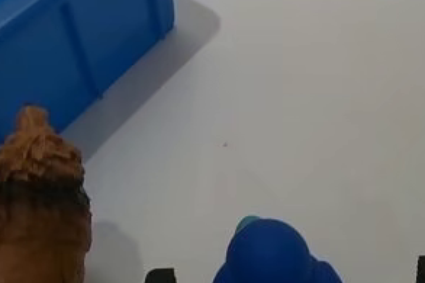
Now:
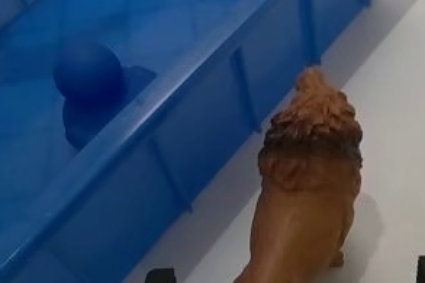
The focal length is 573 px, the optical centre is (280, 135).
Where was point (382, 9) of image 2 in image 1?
[179, 41]
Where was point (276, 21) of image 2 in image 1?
[25, 52]
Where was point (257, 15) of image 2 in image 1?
out of view
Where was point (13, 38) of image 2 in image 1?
out of view
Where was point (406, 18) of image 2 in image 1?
[203, 50]
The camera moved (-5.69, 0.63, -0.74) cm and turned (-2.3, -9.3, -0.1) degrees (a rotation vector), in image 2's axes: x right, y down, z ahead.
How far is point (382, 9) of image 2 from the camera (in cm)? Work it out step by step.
In image 1: (179, 41)
Lens distortion: small
With the camera's turn undone = (179, 41) rotated by (2.3, 9.3, 0.1) degrees = (273, 19)
Parallax in x = 273 - 382 = -109 px
Pixels from centre = 273 - 280 = -7 px
Depth = (focal length · move right - pixels from centre · move ahead) / parallax = (573 · (-5.69) - (-7) · (-0.74)) / (-109) = (-3260.37 - 5.18) / (-109) = -3265.55 / (-109) = 30.0 cm
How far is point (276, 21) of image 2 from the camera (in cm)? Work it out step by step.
In image 1: (25, 52)
Lens distortion: small
With the camera's turn undone = (25, 52) rotated by (2.3, 9.3, 0.1) degrees = (129, 33)
Parallax in x = 129 - 276 = -147 px
Pixels from centre = 129 - 280 = -151 px
Depth = (focal length · move right - pixels from centre · move ahead) / parallax = (573 · (-5.69) - (-151) · (-0.74)) / (-147) = (-3260.37 - 111.74) / (-147) = -3372.11 / (-147) = 22.9 cm
